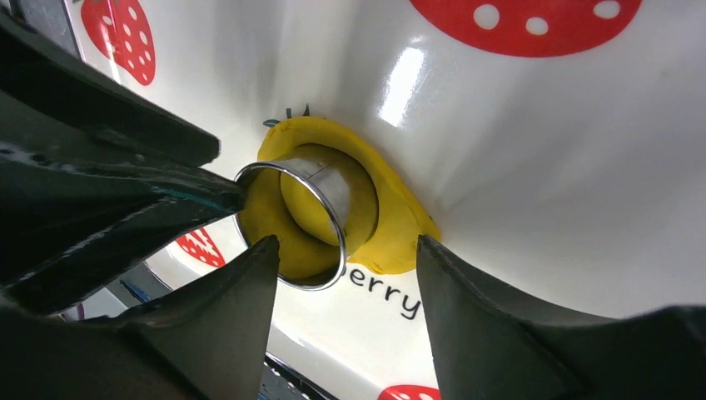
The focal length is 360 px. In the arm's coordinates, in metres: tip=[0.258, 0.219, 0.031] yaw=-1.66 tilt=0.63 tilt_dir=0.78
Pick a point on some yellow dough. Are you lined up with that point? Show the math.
Yellow dough: pixel (385, 253)
Going straight down, the gripper lands at: (348, 242)
Error right in the picture ≈ 0.008 m
Error up in the picture ≈ -0.016 m
Picture right, in the arm's axes = (cos(yaw), sin(yaw)) = (cos(-1.66), sin(-1.66)) = (-0.089, -0.996)
Picture up, in the arm's axes = (-sin(yaw), cos(yaw)) = (0.996, -0.089)
Move = error right × picture right + error up × picture up = 0.008 × (-0.089, -0.996) + (-0.016) × (0.996, -0.089) = (-0.017, -0.007) m
Target = tip + move = (0.258, 0.219) + (-0.017, -0.007) = (0.241, 0.212) m
Distance to move = √((-0.017)² + (-0.007)²) = 0.018 m
Lined up (within 0.02 m)? 0.018 < 0.02, so yes
